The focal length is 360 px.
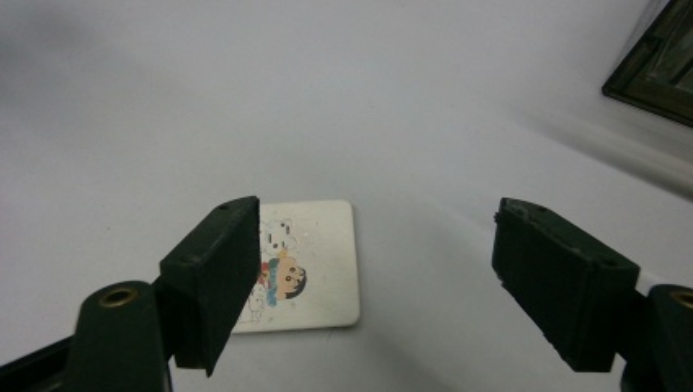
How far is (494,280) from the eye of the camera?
0.153 metres

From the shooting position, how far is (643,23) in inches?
9.42

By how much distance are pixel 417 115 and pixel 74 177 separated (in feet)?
0.624

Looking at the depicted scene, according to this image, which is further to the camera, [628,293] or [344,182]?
[344,182]

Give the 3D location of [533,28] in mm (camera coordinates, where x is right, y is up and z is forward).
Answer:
(129, 115, 242)

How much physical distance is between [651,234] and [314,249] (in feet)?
0.505

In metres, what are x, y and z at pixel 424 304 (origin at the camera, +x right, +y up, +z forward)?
(0.033, -0.046, 0.148)

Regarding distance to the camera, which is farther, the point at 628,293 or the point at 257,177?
the point at 257,177

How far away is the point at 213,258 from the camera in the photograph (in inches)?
2.53

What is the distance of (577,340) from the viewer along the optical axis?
6.3cm

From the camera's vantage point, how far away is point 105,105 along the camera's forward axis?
0.710 ft

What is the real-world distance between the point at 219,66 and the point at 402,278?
0.587 ft

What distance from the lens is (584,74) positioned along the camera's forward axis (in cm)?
21.7

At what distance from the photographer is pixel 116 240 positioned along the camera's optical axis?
6.60 inches

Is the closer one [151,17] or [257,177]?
[257,177]

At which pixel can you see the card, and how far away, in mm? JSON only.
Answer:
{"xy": [316, 267], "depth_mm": 150}

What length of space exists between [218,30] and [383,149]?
0.515 ft

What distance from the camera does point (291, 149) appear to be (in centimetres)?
19.3
